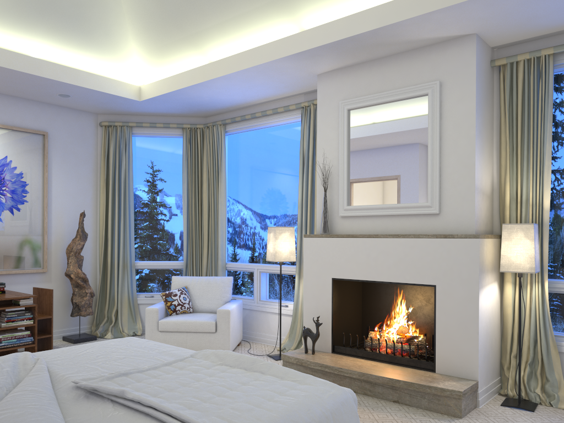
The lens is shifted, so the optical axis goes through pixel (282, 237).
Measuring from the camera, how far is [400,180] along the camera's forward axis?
12.0 ft

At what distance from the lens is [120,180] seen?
555cm

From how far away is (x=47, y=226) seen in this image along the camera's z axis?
5091mm

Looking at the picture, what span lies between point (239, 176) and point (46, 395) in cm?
397

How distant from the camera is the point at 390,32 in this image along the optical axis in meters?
3.31

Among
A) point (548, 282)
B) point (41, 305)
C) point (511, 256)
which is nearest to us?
point (511, 256)

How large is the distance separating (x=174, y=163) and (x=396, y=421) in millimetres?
3930

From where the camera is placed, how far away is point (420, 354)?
12.0 feet

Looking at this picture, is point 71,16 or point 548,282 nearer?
point 548,282

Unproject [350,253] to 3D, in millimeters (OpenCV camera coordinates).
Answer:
(539, 121, 3835)

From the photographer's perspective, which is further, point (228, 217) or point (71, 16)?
point (228, 217)

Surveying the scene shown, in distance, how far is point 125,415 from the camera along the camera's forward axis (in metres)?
1.57

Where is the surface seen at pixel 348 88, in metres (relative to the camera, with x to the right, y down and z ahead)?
(0.54, -1.21, 3.97)

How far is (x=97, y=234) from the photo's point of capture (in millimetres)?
5553

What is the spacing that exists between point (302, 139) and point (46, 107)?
2737 millimetres

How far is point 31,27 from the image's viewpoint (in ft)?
13.4

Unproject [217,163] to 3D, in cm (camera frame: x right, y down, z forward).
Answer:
(-73, -84, 548)

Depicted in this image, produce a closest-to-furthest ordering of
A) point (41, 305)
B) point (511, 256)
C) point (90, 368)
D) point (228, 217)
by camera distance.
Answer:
point (90, 368), point (511, 256), point (41, 305), point (228, 217)

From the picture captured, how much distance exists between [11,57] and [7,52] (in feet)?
0.14

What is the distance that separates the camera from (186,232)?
18.4ft

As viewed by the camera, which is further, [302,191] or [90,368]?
[302,191]

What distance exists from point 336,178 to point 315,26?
1.19 metres

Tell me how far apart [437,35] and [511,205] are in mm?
1295
